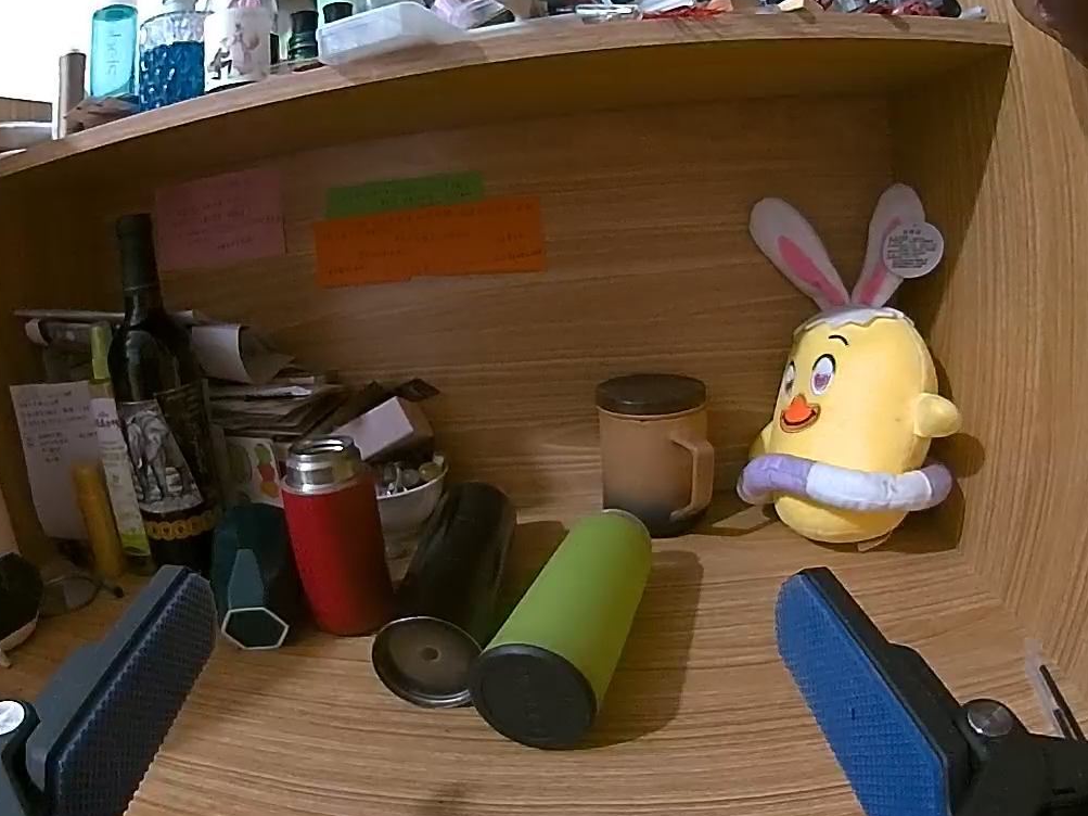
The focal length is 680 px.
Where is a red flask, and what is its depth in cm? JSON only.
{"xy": [327, 487], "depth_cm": 40.4}
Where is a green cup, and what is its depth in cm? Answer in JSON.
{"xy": [544, 673], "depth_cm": 29.5}
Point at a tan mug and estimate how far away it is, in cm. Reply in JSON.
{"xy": [657, 457], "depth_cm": 50.2}
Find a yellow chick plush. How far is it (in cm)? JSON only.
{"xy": [839, 457], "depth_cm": 41.9}
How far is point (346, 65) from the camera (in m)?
0.346
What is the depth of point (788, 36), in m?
0.306
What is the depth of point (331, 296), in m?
0.616
